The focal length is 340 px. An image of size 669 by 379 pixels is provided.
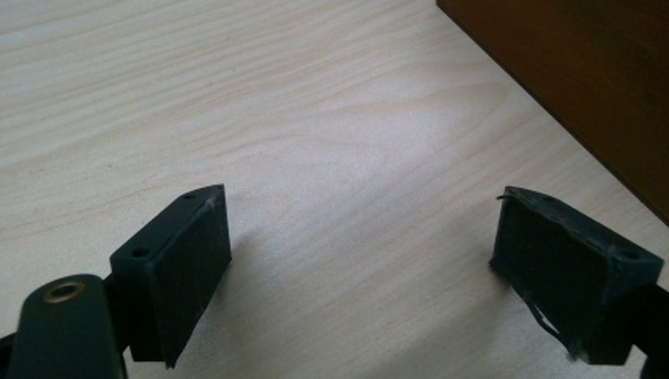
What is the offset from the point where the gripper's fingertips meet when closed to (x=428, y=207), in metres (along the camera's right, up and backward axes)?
(0.020, 0.002, 0.005)

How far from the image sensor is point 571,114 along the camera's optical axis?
0.385 feet

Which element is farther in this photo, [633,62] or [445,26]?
[445,26]

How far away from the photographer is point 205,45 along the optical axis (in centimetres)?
14.6

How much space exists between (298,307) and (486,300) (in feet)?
0.17

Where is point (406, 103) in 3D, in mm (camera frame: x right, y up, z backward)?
(27, 33, -129)

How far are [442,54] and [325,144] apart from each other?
0.217 feet

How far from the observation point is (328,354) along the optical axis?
3.48 inches

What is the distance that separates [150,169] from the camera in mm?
115

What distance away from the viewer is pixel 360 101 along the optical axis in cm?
13.0

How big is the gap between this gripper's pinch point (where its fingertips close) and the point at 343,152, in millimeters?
22

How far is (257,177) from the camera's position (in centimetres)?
11.4

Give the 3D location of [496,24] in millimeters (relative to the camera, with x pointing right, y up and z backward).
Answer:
(62, 63, -131)

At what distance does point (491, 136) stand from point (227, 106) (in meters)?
0.10

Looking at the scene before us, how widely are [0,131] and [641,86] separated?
20.9cm

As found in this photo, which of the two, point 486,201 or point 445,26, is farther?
point 445,26

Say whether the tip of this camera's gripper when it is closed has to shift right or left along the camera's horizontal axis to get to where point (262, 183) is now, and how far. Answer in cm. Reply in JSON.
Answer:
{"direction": "left", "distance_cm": 3.3}

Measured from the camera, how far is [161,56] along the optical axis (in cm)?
14.2

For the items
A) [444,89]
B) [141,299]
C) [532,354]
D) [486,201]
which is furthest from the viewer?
[444,89]

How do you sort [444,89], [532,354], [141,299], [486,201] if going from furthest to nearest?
1. [444,89]
2. [486,201]
3. [532,354]
4. [141,299]

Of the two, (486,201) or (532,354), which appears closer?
(532,354)

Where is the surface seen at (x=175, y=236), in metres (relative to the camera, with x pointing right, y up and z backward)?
(-0.032, -0.009, -0.068)

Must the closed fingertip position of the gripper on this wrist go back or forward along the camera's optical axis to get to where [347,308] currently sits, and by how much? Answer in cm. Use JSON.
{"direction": "back", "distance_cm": 2.0}

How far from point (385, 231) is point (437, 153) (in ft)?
0.11

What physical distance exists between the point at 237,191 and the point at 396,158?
54mm

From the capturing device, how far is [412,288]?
97 millimetres

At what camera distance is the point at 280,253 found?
0.10 m
